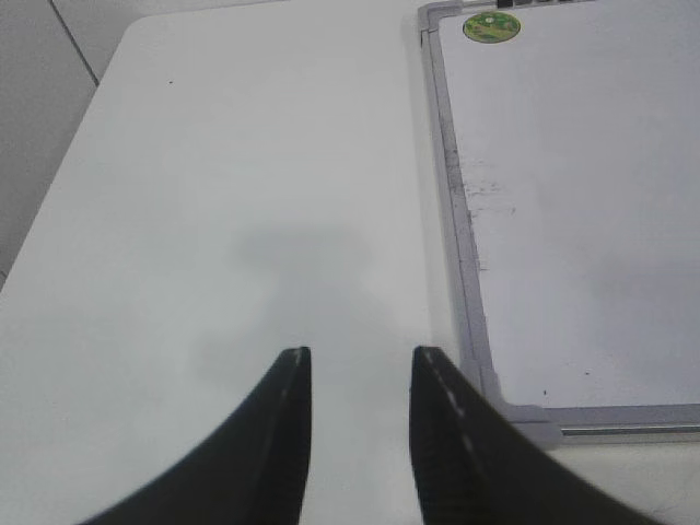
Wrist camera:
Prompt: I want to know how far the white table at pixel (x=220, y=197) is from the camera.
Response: 42.6 centimetres

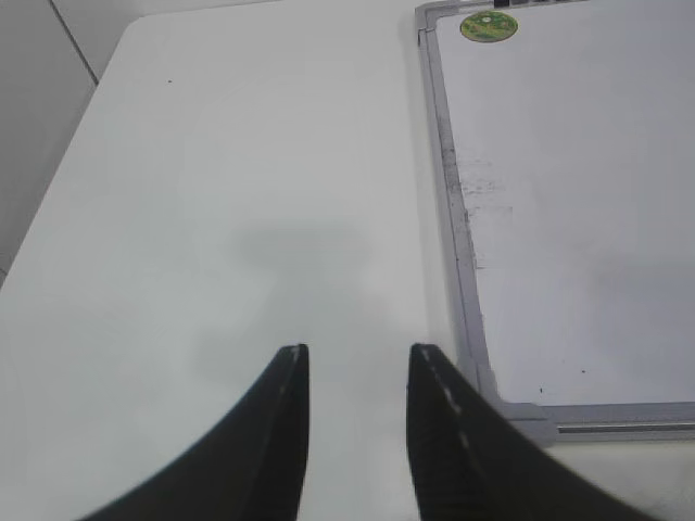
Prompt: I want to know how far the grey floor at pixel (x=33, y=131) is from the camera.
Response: 52.4 centimetres

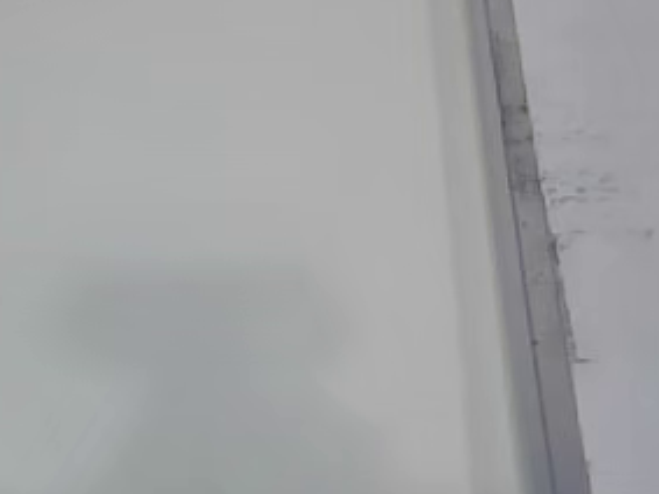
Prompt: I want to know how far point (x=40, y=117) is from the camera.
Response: 45.8 centimetres

